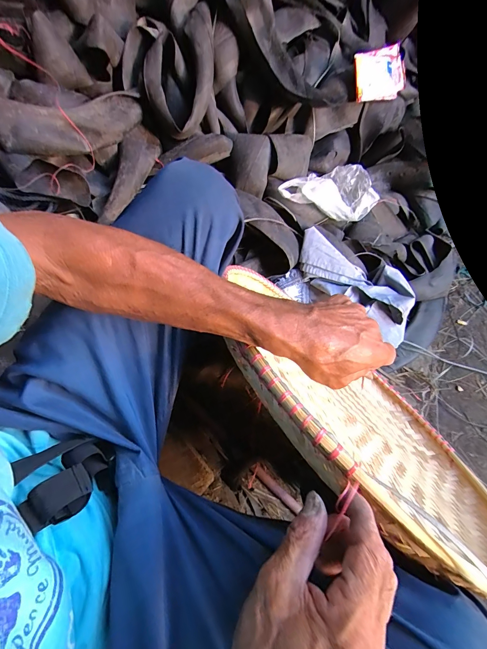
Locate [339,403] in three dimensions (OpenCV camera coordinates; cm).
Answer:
(17.2, 14.3, 55.1)

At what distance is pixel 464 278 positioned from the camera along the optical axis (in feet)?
2.801

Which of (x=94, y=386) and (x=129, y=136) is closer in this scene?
(x=94, y=386)

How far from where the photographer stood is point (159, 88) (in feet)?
2.168

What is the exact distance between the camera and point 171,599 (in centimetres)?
28.2

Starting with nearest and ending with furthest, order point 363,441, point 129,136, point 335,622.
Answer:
point 335,622
point 363,441
point 129,136

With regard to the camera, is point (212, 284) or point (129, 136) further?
point (129, 136)

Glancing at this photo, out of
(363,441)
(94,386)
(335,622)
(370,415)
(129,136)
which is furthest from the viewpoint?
(129,136)

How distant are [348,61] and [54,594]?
108.8 cm

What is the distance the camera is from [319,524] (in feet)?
0.744

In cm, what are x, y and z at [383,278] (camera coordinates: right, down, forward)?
(33.7, -11.1, 73.9)

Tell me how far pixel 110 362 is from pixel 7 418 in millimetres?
117

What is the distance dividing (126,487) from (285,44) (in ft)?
3.217

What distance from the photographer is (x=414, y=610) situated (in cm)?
23.4

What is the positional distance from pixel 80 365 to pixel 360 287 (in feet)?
1.998

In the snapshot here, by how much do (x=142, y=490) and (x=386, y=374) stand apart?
63.8 centimetres

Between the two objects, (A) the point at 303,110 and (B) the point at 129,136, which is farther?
(A) the point at 303,110

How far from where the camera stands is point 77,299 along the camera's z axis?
278 mm

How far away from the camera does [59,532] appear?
293mm

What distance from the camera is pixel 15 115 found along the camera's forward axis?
1.808 feet

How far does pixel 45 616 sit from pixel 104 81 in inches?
35.08

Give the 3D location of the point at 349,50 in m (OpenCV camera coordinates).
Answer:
(0.260, -0.670, 0.750)

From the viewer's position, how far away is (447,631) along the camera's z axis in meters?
0.220
